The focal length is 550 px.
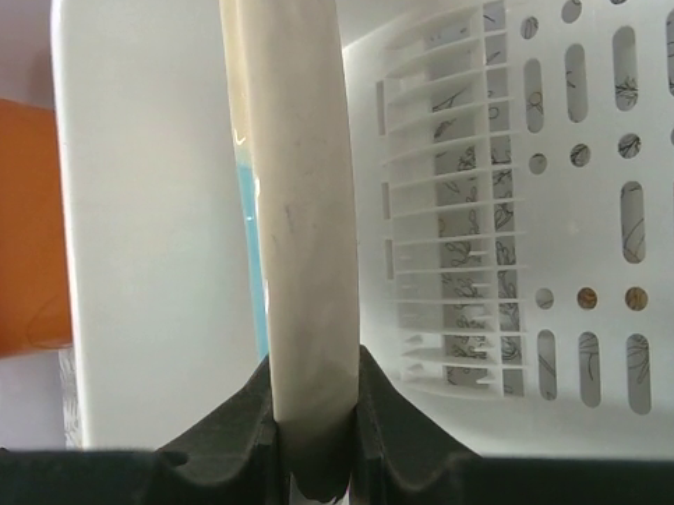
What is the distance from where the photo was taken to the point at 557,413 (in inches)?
8.98

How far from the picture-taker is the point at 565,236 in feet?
0.731

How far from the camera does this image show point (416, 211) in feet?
0.892

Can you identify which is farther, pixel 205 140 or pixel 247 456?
pixel 205 140

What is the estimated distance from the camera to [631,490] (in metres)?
0.033

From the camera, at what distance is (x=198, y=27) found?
0.904 ft

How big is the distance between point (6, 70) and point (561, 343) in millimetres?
644

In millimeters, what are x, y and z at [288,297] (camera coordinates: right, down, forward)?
(-8, 7, 88)

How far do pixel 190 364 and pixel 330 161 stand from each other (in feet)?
0.709

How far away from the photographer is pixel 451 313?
0.866ft

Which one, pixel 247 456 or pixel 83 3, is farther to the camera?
pixel 83 3

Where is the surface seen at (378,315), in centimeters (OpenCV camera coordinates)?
(2.3, 3.5, 30.2)

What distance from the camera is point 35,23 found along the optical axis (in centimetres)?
50.1

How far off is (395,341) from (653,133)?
0.154 meters

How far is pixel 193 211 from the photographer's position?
0.282 m

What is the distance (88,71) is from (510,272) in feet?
0.693

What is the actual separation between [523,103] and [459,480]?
22.7 centimetres

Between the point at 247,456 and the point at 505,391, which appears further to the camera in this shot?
the point at 505,391

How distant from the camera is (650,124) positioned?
199mm

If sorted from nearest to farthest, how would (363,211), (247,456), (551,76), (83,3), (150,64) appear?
1. (247,456)
2. (551,76)
3. (83,3)
4. (150,64)
5. (363,211)

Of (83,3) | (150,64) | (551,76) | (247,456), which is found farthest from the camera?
(150,64)

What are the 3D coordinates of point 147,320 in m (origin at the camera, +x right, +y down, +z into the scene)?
(-0.092, 0.033, 0.263)

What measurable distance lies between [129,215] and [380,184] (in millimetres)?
128
